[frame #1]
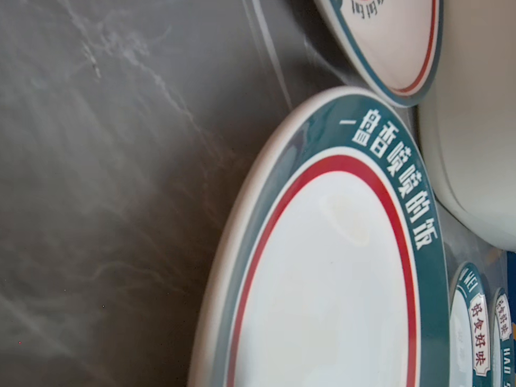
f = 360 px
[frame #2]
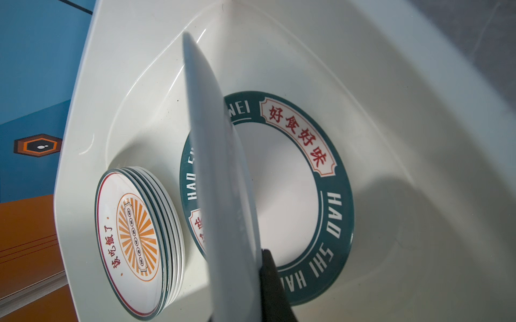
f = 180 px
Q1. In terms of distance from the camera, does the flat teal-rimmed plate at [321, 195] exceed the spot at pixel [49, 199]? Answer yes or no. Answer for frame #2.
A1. No.

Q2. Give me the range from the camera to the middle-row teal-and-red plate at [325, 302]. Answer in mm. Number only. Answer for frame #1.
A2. 138

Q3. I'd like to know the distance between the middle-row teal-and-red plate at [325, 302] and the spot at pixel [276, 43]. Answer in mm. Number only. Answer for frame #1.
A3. 96

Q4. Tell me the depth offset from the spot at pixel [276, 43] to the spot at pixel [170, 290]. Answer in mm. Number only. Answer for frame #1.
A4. -48

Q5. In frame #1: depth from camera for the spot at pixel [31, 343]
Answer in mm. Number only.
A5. 68

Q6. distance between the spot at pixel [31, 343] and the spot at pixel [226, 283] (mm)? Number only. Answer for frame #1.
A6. 41

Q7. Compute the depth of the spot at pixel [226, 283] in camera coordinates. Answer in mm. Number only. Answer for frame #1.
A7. 68

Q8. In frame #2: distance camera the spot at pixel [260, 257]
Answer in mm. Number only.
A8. 81

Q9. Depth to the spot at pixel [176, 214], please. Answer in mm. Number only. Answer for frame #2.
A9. 230

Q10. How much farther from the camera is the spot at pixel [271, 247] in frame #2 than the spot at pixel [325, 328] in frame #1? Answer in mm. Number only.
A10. 34

